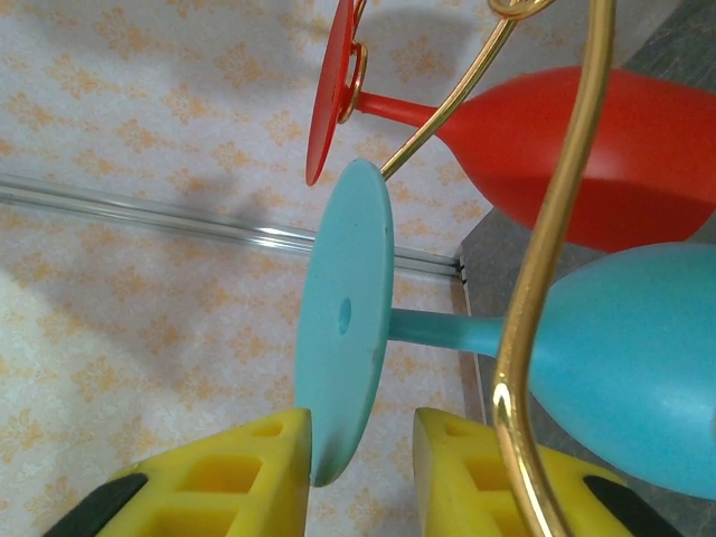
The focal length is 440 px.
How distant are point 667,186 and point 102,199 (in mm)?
716

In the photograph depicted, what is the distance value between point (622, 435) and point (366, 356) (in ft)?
0.268

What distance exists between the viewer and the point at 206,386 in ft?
1.967

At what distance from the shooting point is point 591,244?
213mm

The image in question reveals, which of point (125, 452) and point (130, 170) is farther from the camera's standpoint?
point (130, 170)

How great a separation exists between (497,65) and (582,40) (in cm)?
8.9

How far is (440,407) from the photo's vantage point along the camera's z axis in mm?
695

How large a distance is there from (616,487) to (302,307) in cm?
9.9

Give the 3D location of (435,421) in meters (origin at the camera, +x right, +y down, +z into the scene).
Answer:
(0.014, 0.030, 0.082)

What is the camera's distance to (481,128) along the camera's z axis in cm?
18.1

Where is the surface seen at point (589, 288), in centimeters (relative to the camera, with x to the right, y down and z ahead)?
(6.5, 0.7, 12.5)

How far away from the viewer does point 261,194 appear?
2.210ft

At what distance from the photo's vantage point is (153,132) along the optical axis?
0.572 metres

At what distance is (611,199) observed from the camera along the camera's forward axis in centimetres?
18.2

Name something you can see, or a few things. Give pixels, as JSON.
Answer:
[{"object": "wine glass rack", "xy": [505, 392]}]

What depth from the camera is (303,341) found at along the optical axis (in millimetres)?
136

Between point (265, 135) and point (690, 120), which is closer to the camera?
point (690, 120)

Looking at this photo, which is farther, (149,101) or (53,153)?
(53,153)
